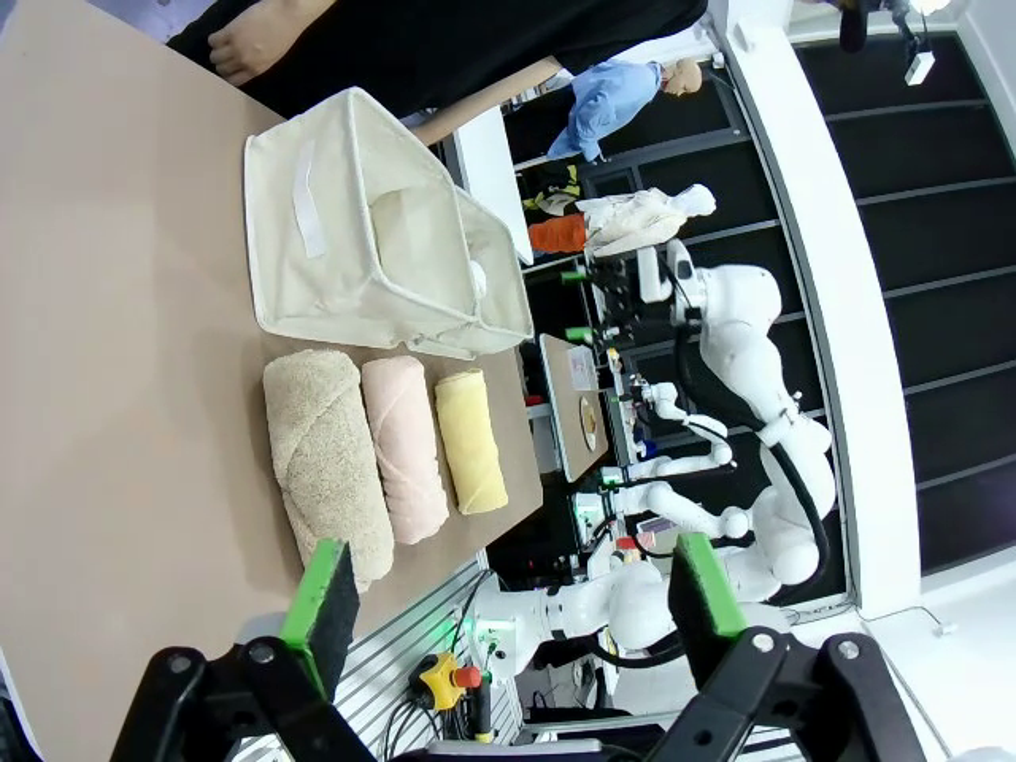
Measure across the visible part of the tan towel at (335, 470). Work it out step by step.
Physical size ≈ 8.8 cm
Endpoints: (278, 482), (375, 462)
Size in pixels = √((375 − 278)² + (482 − 462)²) = 99 px
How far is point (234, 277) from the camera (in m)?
0.485
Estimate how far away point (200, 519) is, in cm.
39.4
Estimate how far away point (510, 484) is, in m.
1.114
